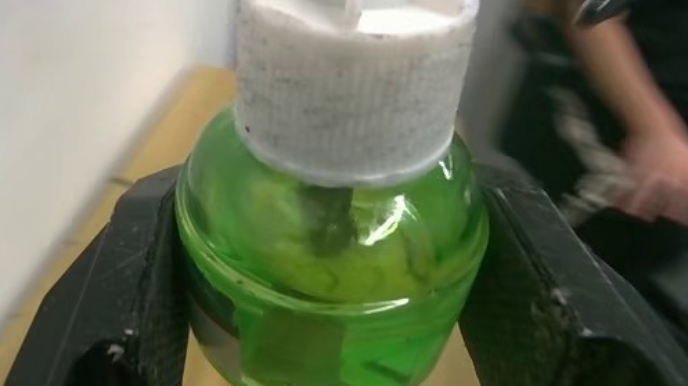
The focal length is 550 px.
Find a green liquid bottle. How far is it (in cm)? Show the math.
Position in the image: (328, 292)
Opposite edges: (189, 254), (469, 287)
Size in pixels = √((469 − 189)² + (287 − 254)²) = 282 px
Real size ≈ 3.5 cm
Depth = focal length × real size / size in pixels = 550 × 3.5 / 282 = 6.8 cm
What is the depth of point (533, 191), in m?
0.073
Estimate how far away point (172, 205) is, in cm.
7.3
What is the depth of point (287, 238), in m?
0.062
